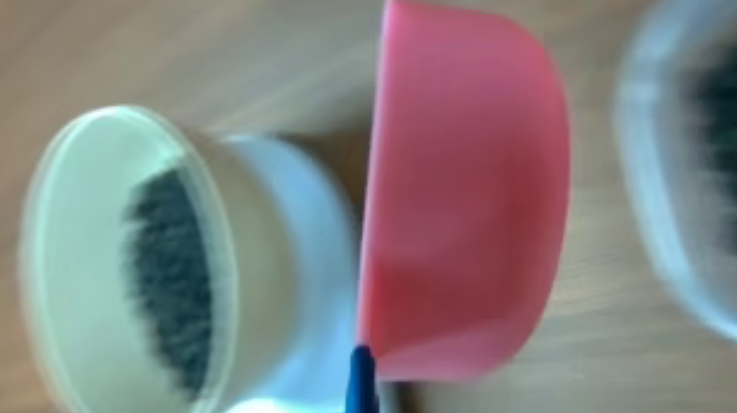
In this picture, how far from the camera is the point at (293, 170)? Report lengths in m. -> 0.402 metres
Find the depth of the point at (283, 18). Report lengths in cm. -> 44.3 centimetres
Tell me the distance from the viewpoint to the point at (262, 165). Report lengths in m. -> 0.392 metres
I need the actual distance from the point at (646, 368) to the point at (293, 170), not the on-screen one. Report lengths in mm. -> 194 millimetres
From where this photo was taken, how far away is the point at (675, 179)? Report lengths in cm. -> 24.2 centimetres
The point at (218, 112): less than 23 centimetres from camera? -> No
